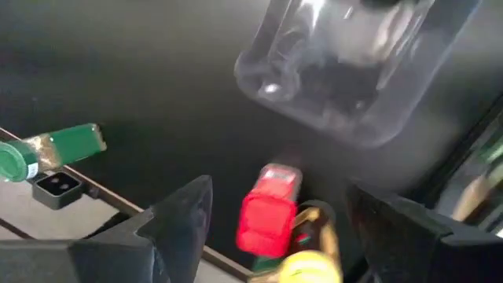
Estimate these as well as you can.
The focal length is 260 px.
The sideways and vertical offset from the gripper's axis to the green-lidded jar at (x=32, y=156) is 10.4in to the left and 2.3in down.
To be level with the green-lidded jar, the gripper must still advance 6.6in.
